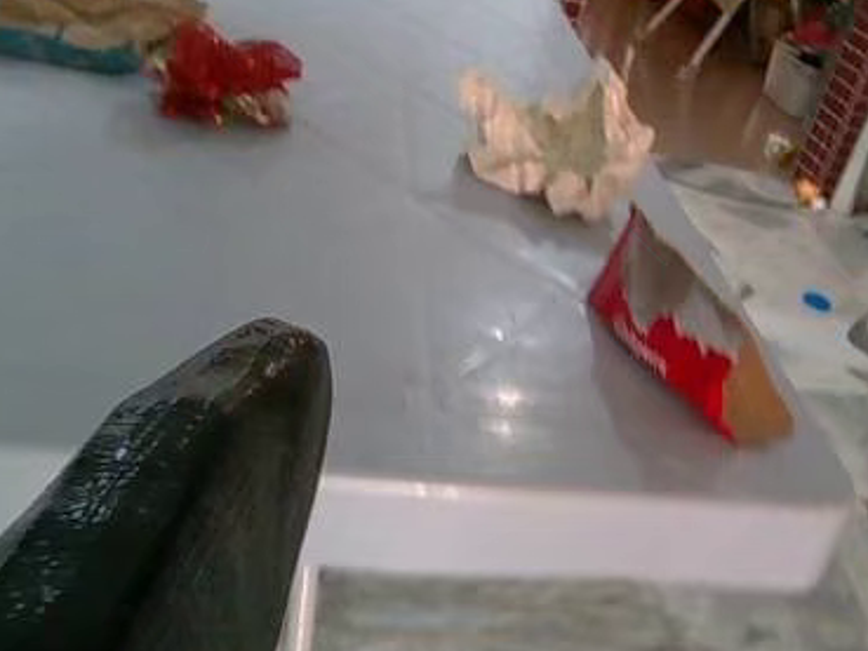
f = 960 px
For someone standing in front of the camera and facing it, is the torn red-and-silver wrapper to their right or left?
Left.
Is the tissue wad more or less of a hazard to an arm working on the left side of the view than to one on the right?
Less.
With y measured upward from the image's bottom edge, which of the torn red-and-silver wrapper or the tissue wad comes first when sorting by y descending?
The tissue wad.
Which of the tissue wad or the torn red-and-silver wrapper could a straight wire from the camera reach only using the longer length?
The tissue wad.
